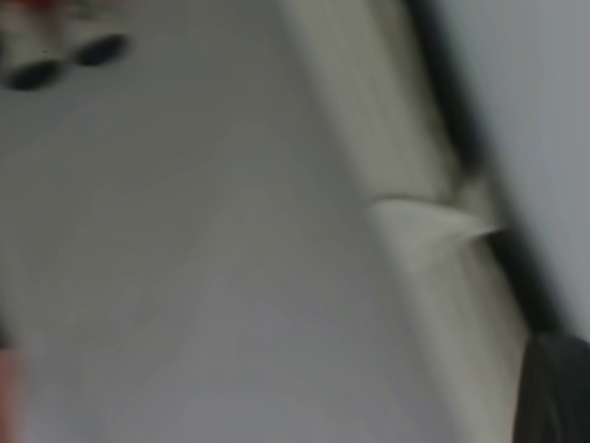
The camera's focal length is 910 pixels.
The picture puts the surface at (105,292) at a depth of 1.41 meters.
Straight-line distance, the surface at (105,292) to the surface at (315,225): 0.34 meters.
The surface at (39,295) and the surface at (368,188) sit about 0.54 meters from each other.
The Euclidean distance from the surface at (70,402) to the surface at (331,384) measures 0.41 meters.
The camera is separated from the surface at (315,225) by 1.39 meters.
The surface at (39,295) has a depth from the camera of 1.42 meters.
